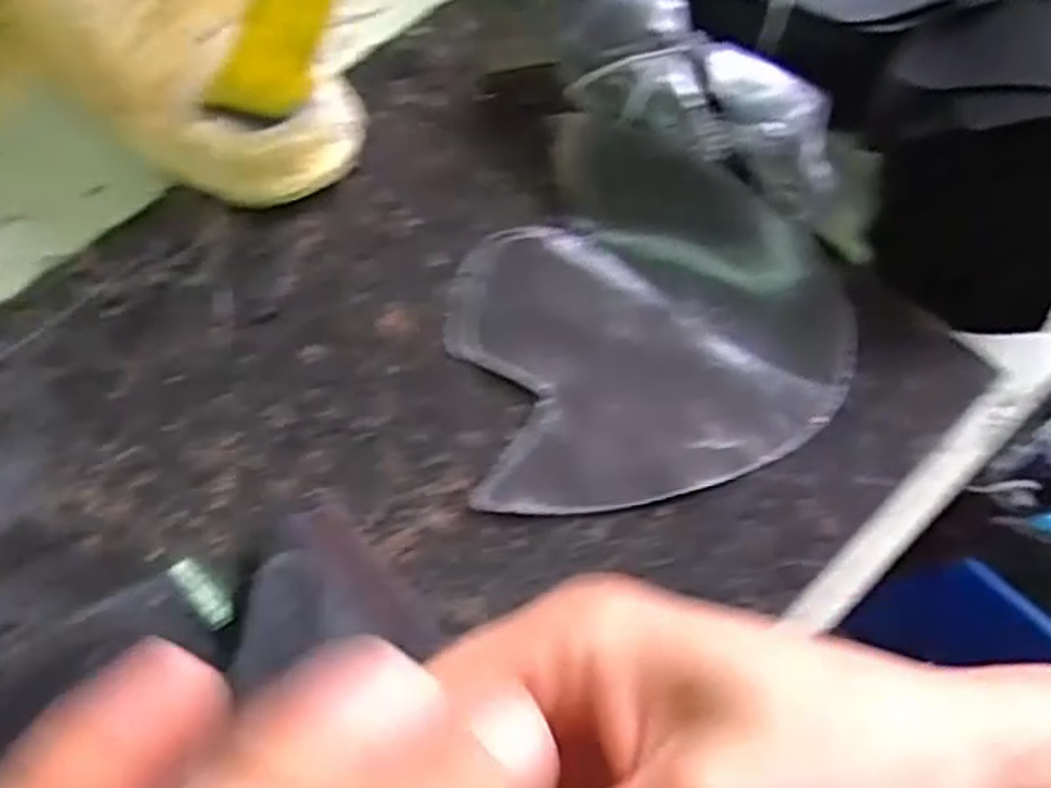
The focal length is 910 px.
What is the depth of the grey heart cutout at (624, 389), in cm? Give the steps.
Opposite edges: (445, 347), (857, 347)
Actual size ≈ 18.9 cm
Size in the image = 857 − 445 = 412 px
Distance from the camera = focal length × actual size ÷ size in the image = 910 × 18.9 ÷ 412 = 41.7 cm
